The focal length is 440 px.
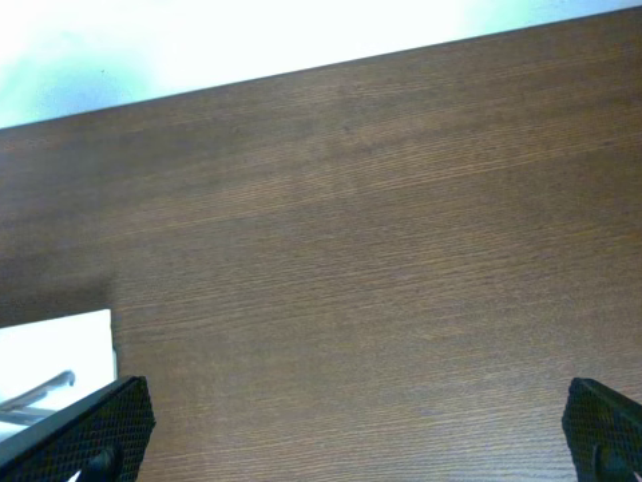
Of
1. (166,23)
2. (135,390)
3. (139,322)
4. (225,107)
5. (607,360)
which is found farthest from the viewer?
(225,107)

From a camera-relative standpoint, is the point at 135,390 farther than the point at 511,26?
No

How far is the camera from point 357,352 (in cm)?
37.4

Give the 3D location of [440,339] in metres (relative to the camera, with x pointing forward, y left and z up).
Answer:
(0.365, -0.103, -0.084)

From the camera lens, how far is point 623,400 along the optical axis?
0.074 meters

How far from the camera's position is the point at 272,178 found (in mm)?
428

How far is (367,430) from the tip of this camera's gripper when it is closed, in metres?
0.291

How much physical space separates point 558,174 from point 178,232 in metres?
0.363

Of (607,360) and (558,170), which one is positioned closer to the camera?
(607,360)

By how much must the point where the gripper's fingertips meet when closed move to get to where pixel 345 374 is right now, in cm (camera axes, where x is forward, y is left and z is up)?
(27.6, -1.5, -7.9)

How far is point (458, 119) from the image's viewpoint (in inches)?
16.29

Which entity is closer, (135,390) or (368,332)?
(135,390)

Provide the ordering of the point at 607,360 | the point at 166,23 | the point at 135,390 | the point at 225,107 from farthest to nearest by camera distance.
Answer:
the point at 225,107
the point at 166,23
the point at 607,360
the point at 135,390

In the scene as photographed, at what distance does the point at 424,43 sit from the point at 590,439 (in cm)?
43.4

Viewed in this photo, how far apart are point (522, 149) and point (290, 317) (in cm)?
26.7

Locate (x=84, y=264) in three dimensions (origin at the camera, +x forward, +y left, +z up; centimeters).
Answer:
(43.5, 22.7, -2.3)

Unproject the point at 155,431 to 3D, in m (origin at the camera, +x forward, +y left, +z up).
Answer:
(0.384, 0.141, -0.164)

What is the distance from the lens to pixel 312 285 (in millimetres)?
395

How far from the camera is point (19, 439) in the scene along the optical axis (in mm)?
69

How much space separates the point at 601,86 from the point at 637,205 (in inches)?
4.88

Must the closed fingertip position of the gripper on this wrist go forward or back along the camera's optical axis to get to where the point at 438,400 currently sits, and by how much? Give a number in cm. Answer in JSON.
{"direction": "forward", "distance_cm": 25.9}

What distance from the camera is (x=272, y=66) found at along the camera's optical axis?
44.6cm

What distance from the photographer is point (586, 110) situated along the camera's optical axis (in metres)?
0.396

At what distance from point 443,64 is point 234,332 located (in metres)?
0.331

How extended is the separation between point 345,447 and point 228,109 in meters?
0.342

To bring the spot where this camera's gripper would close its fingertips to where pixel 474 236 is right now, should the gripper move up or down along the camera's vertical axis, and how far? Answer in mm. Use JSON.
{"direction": "up", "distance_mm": 39}

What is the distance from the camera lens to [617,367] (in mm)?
337
